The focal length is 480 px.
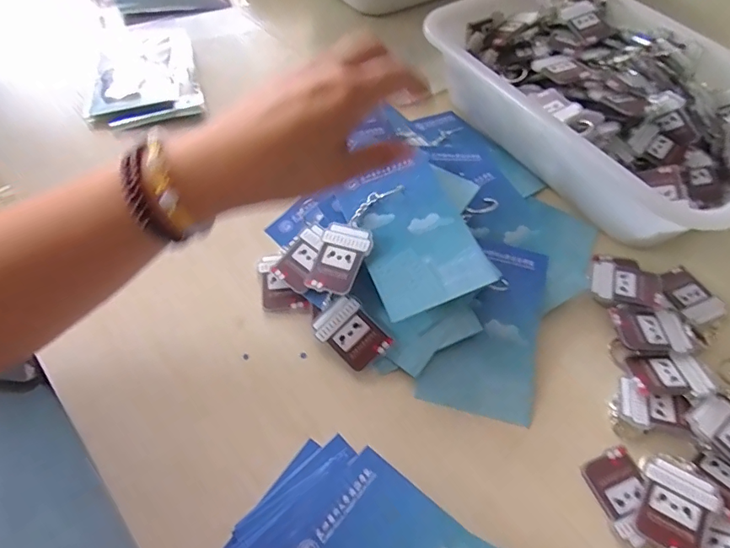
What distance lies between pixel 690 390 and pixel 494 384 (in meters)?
0.133

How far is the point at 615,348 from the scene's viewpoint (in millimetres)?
358

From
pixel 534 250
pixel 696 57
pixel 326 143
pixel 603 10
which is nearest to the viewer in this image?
pixel 326 143

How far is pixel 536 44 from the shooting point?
1.636 feet

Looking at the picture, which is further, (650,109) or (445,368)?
(650,109)

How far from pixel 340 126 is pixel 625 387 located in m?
0.266

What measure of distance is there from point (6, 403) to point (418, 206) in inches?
40.88

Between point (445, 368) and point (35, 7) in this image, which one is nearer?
point (445, 368)

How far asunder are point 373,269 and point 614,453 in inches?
7.91

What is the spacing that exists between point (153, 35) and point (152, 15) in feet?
0.232

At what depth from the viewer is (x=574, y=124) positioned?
0.421 meters

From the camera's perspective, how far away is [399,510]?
0.881 ft

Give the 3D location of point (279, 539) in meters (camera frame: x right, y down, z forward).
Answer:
(-0.046, 0.143, 0.257)

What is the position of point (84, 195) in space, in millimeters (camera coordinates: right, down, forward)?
(-131, -37, 223)

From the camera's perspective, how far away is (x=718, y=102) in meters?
0.474

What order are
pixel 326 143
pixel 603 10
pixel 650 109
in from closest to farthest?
pixel 326 143 → pixel 650 109 → pixel 603 10

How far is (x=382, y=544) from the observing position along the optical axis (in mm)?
257

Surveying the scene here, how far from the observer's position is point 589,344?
1.185 ft

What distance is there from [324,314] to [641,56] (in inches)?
15.62

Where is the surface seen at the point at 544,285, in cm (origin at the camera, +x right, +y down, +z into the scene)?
(13.7, 0.9, 36.5)

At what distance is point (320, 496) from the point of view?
0.270 meters

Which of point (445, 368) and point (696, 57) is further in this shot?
point (696, 57)

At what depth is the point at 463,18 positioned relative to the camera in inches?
19.74
